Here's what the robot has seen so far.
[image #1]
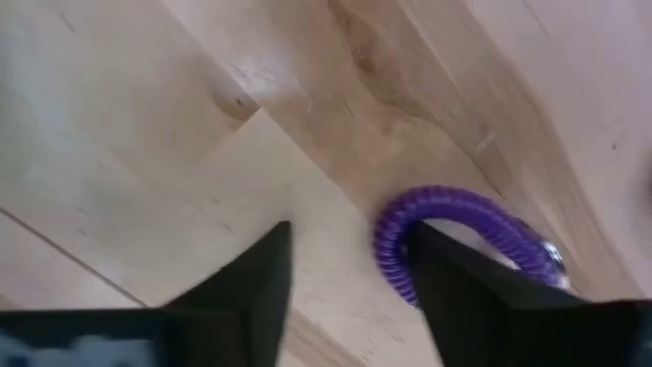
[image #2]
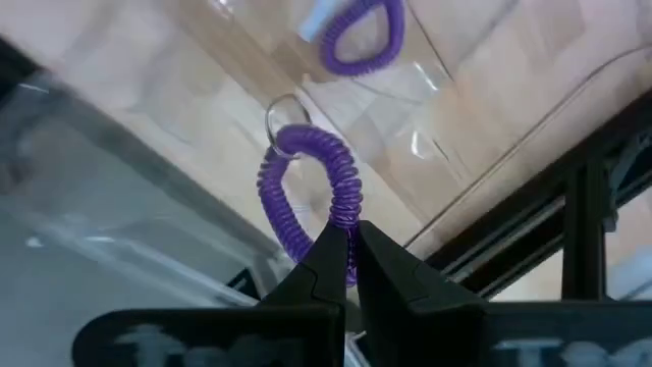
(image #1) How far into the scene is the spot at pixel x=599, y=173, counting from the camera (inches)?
3.5
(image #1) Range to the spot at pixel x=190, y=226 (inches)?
3.6
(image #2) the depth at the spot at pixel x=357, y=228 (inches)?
3.8
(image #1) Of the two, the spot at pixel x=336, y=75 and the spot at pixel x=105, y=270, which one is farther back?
spot at pixel x=105, y=270
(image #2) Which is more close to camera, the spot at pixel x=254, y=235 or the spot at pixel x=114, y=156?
spot at pixel x=114, y=156
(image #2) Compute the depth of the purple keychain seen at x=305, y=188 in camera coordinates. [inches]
9.7
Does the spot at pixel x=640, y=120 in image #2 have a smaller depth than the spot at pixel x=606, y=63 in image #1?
No.
